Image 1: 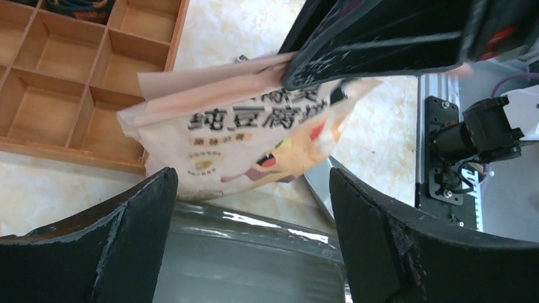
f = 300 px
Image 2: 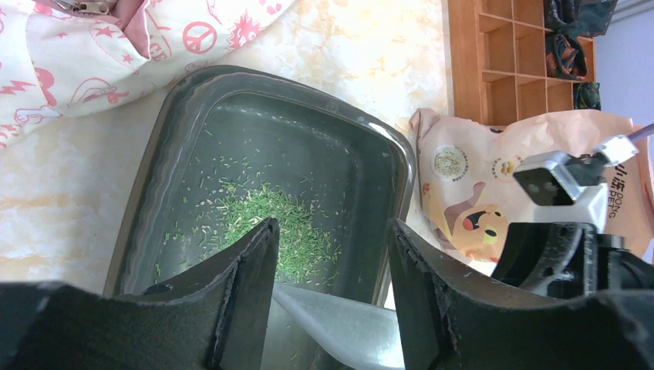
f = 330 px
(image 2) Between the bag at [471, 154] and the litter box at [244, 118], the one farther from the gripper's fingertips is the bag.
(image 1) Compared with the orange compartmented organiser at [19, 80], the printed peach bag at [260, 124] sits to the right in the photo.
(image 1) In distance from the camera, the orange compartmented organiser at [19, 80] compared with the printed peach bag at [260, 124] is farther.
